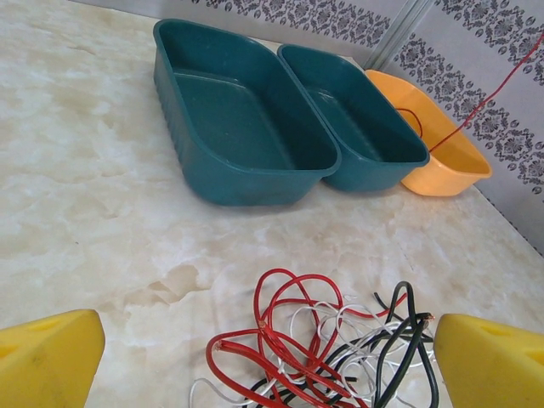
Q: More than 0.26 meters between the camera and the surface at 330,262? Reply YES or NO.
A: YES
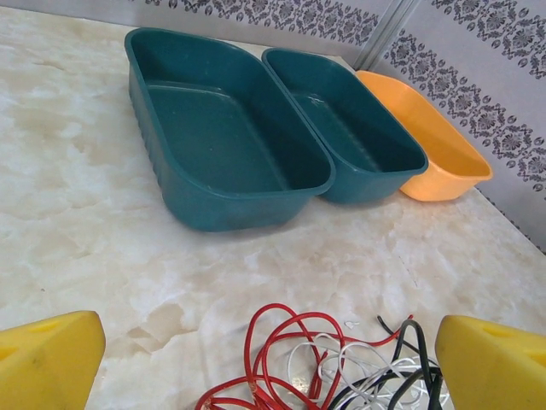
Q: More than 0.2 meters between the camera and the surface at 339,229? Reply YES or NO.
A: YES
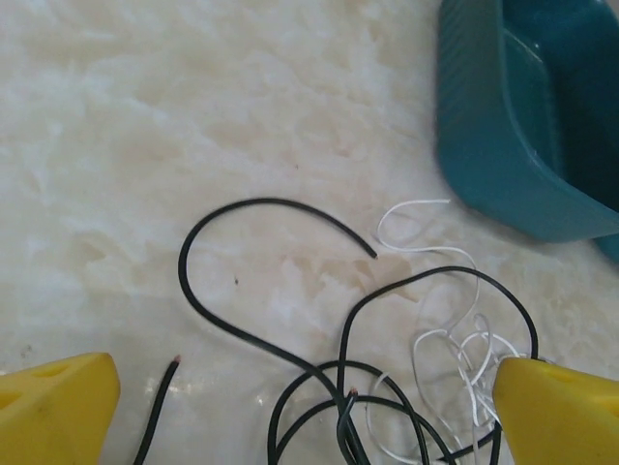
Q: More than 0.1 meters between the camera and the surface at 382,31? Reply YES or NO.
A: YES
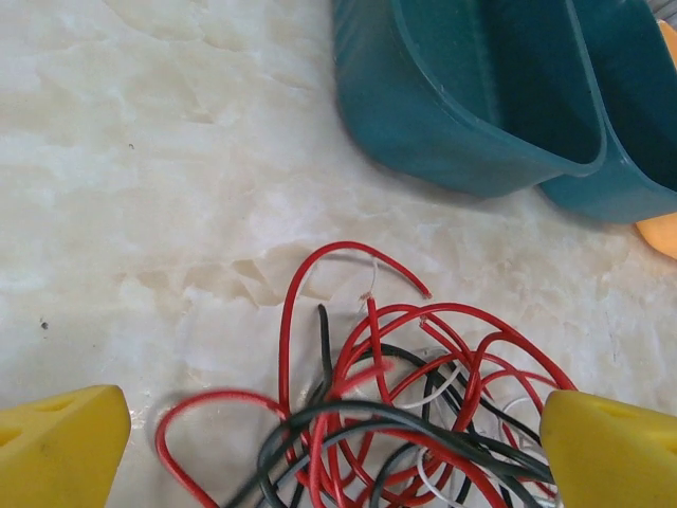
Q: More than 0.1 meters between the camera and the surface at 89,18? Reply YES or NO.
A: YES
